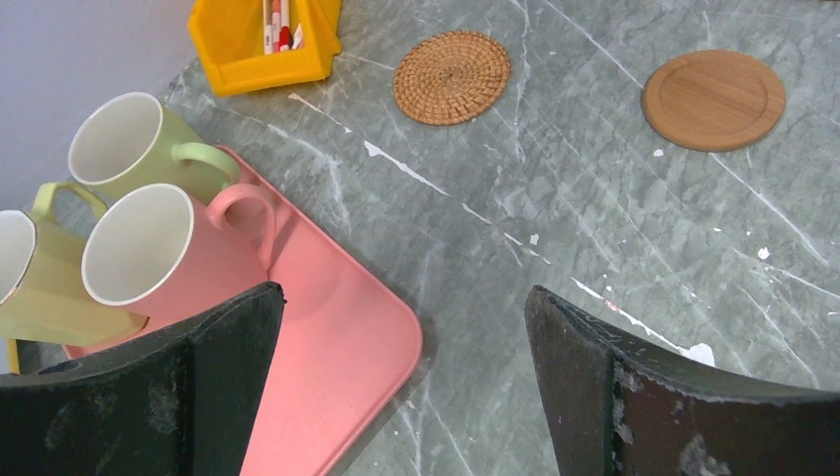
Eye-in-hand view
### Suppose someone nudged the green cup seen at (115, 149) farther from the gripper. In the camera's view, would it shift left or right?
left

### Which way should the yellow bin seen at (243, 69) slide to reach the farther side edge of the photo, right or left?
right

### Which side of the frame should the arm head for if it wants to avoid the green cup seen at (115, 149): right or left?
right

